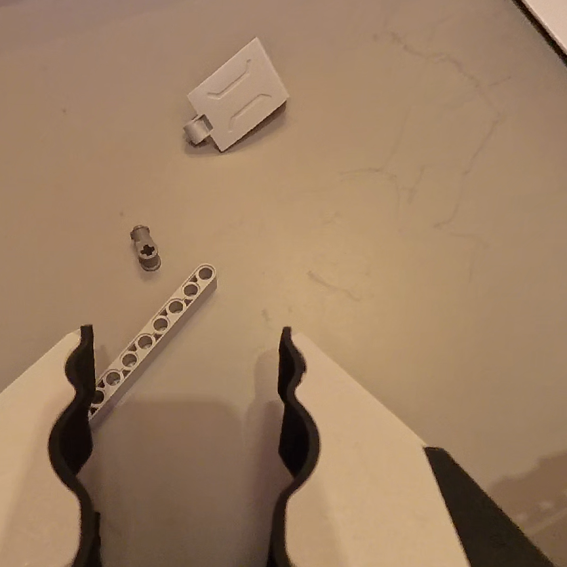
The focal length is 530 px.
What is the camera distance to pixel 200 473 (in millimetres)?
154

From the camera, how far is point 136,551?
0.460 ft

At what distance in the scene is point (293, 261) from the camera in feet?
0.645

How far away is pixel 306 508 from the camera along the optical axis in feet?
0.251

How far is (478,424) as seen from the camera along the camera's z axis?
16.9 centimetres

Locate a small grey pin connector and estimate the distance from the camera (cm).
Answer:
[147,249], 19.0 cm

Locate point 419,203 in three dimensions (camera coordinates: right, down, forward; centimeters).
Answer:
(4.6, -2.5, 21.2)

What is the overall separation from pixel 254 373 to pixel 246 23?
0.165 meters

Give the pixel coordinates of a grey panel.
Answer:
[237,95]

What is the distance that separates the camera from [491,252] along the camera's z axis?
0.202 meters

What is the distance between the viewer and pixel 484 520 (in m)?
0.079

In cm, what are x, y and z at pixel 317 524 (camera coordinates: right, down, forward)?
(0.5, 3.6, 7.4)

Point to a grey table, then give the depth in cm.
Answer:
(408, 265), 19.8 cm

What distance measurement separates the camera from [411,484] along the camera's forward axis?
0.085 metres

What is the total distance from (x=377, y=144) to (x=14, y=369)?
6.28 inches
